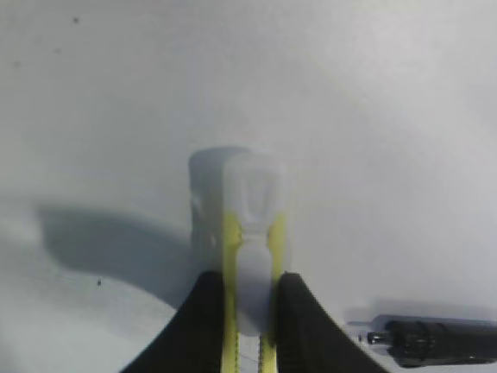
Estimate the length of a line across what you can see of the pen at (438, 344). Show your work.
Actual size ≈ 1.4 cm
Opposite edges: (438, 322), (438, 364)
Apparent size = 364 - 322 = 42 px
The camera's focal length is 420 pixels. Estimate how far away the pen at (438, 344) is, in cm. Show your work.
Depth = focal length × actual size / apparent size = 420 × 1.4 / 42 = 14.0 cm
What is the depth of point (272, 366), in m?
0.128
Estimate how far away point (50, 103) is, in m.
0.093
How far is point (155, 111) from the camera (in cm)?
9.9
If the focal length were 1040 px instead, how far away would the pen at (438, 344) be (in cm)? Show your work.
Depth = focal length × actual size / apparent size = 1040 × 1.4 / 42 = 34.7 cm
